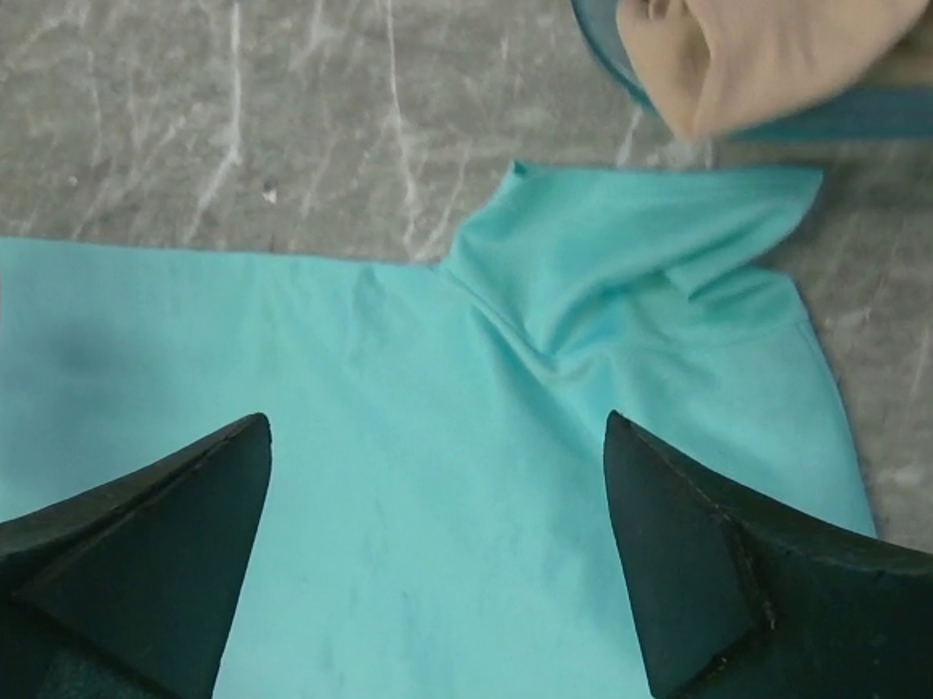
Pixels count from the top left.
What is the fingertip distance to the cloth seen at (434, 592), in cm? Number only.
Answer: 20
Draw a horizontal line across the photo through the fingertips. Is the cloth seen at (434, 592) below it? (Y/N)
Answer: Y.
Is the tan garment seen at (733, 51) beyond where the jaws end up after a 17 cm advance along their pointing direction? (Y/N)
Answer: N.
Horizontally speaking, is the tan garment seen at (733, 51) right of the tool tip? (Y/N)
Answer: Y.
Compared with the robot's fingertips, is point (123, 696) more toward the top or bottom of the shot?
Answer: Bottom.
